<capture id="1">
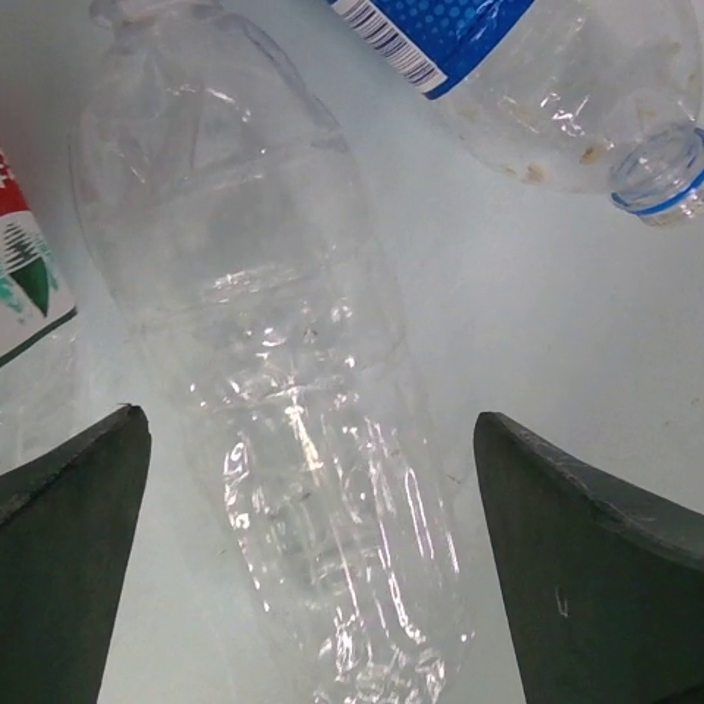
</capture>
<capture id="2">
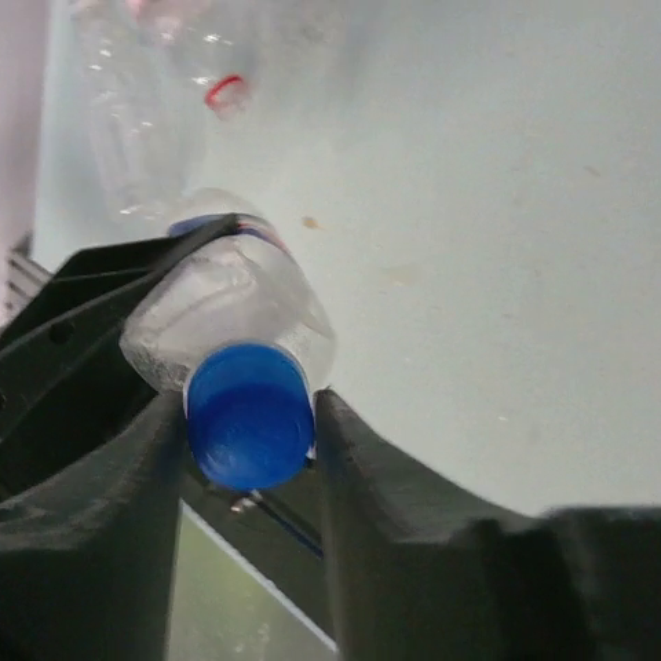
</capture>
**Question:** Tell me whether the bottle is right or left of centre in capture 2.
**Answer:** left

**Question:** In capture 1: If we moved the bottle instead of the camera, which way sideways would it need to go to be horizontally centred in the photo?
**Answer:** right

